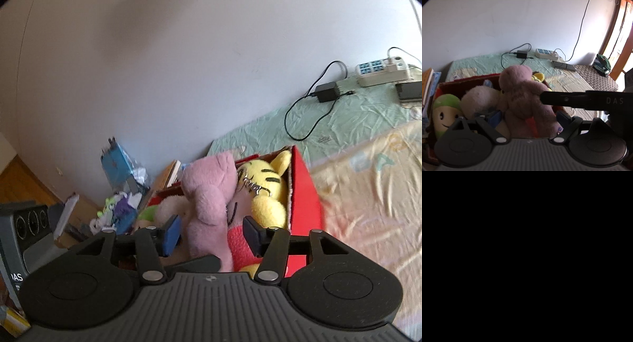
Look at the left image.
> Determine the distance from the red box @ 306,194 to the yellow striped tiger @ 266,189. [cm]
6.1 centimeters
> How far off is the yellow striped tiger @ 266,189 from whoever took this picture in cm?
18.4 centimeters
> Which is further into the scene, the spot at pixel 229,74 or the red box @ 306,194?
the spot at pixel 229,74
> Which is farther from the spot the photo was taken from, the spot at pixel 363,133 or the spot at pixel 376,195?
the spot at pixel 363,133
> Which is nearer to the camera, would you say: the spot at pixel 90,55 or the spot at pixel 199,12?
the spot at pixel 199,12
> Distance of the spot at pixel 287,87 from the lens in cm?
54.5 centimeters
